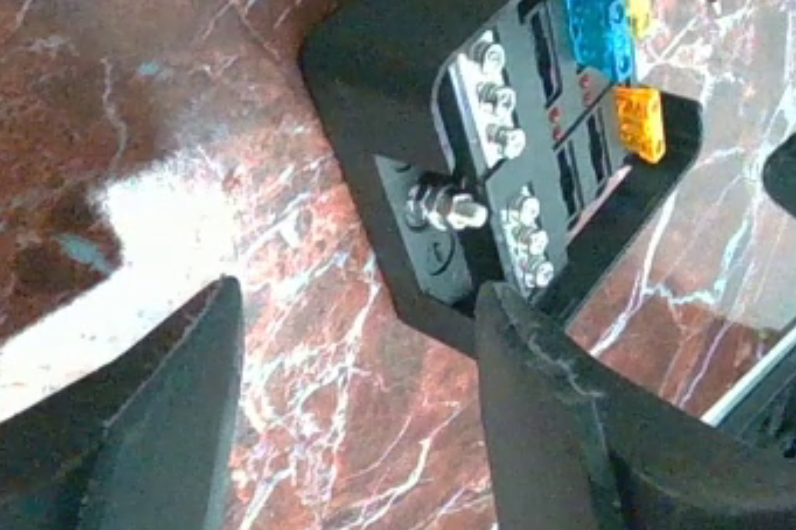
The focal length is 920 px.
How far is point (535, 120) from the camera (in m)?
0.187
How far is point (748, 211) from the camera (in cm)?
36.9
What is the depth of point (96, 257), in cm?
15.0
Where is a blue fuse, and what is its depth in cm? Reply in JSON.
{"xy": [596, 12], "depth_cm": 18.2}
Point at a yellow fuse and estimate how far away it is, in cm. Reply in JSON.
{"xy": [643, 124], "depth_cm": 21.1}
